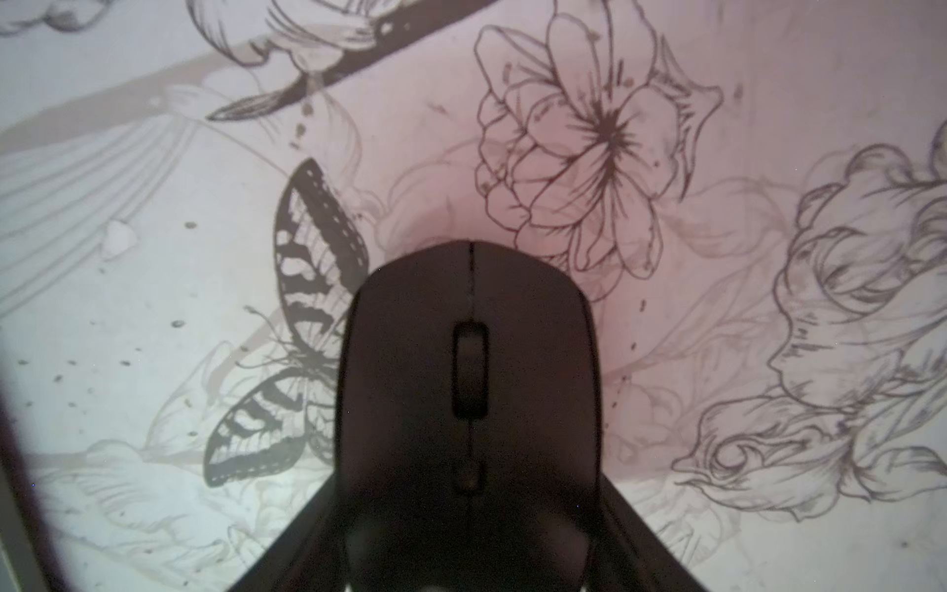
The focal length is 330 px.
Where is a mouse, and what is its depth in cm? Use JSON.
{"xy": [468, 405], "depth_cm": 6.7}
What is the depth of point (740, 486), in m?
0.099
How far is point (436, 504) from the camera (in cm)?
6.6
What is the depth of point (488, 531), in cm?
6.6
